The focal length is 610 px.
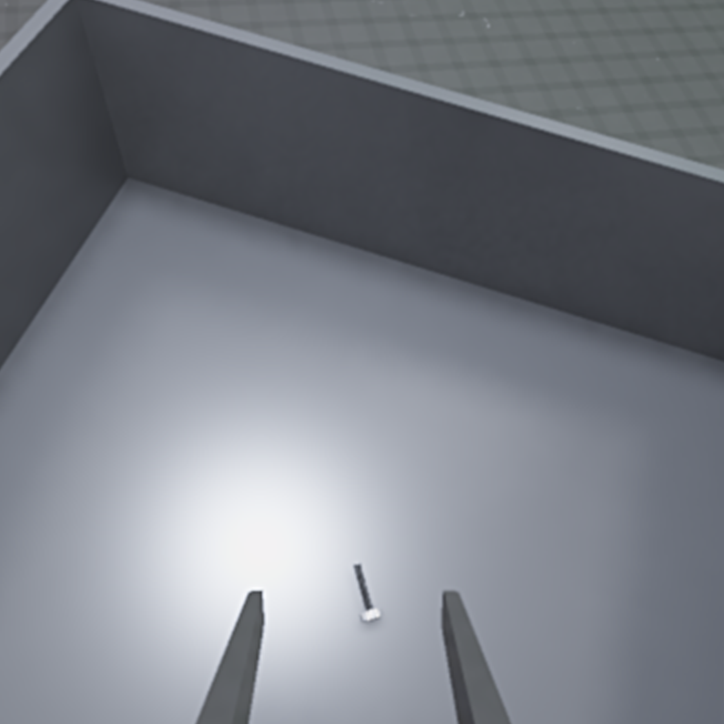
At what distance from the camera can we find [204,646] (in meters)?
0.181

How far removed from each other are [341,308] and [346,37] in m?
0.178

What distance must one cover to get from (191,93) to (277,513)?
0.498 feet

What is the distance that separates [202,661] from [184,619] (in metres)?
0.014

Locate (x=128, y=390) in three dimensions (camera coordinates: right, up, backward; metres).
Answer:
(-0.086, -0.011, -0.220)

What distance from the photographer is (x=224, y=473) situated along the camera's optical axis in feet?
0.686

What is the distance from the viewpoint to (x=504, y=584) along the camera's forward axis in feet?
0.663

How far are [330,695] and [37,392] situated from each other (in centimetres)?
14.5

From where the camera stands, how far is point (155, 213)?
0.861 ft

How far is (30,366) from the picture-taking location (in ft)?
0.723

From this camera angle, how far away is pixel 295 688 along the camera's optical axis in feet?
0.586

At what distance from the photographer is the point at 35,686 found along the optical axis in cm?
17.0

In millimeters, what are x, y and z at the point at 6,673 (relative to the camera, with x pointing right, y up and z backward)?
(-105, -92, -171)

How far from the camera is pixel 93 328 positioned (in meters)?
0.231
